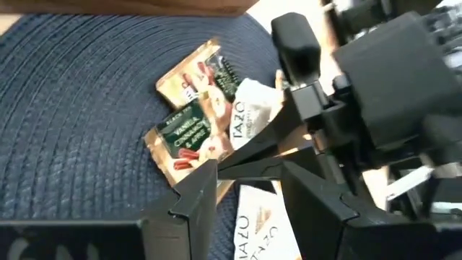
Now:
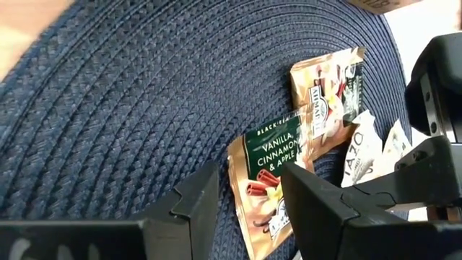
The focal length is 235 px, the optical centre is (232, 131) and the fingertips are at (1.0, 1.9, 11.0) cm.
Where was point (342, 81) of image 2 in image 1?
[209, 72]
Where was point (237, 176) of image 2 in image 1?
[162, 159]
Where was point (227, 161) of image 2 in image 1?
[148, 149]
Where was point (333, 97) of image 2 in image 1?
[207, 87]
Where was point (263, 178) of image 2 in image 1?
[184, 155]
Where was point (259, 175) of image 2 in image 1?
[180, 153]
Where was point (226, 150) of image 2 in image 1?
[141, 143]
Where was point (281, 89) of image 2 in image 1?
[159, 104]
